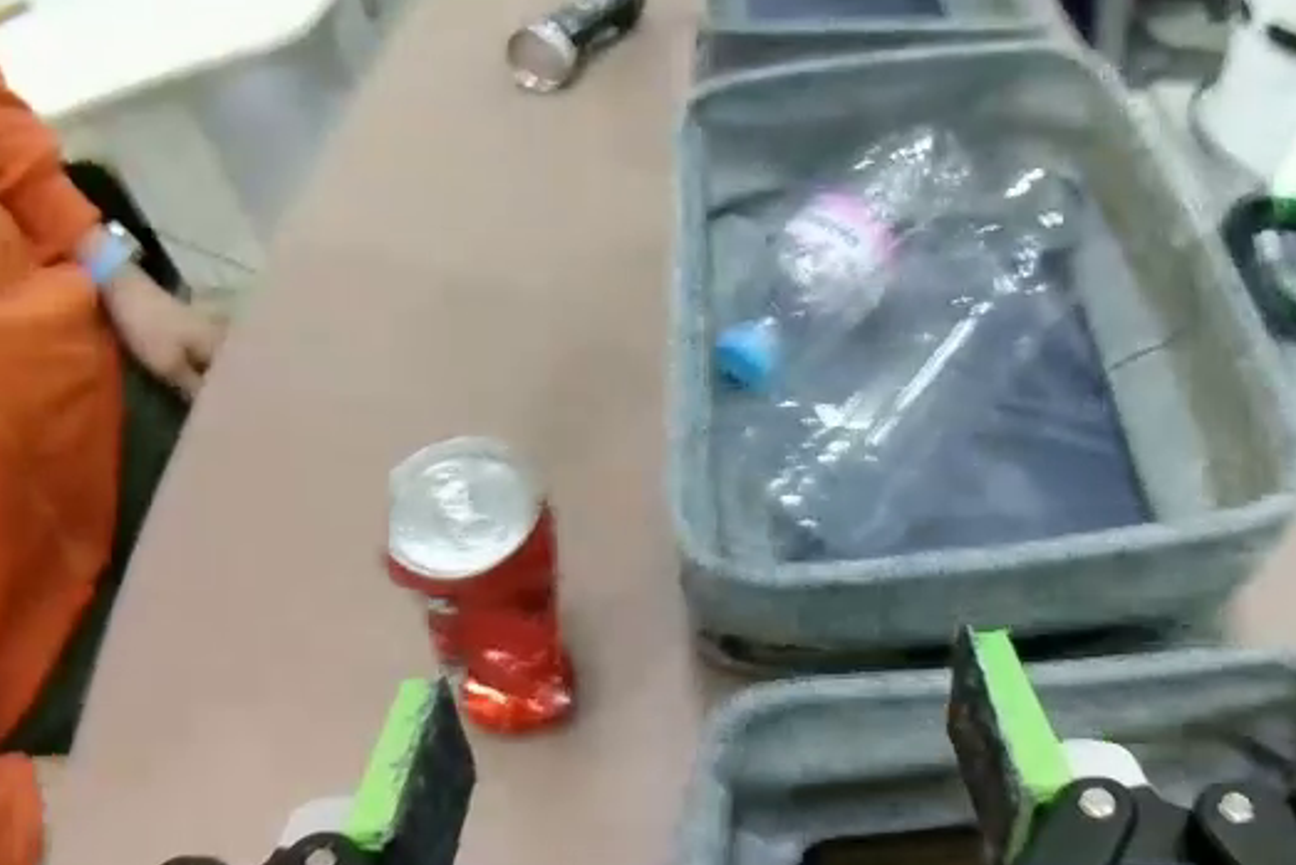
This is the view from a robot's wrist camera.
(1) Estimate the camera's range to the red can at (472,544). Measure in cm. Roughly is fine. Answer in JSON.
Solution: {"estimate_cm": 26}
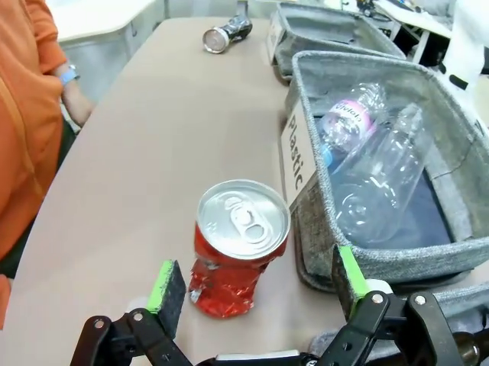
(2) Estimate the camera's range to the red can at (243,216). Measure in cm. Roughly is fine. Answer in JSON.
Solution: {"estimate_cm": 15}
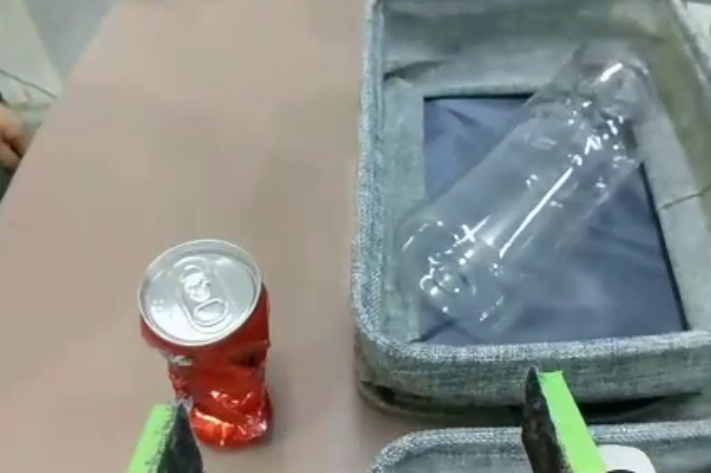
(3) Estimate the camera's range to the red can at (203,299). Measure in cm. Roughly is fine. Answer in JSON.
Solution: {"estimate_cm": 24}
